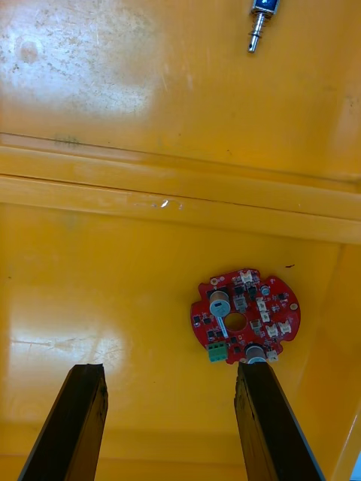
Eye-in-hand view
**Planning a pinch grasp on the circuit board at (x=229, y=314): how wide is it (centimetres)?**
9.2

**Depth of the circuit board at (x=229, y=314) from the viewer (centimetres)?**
25.6

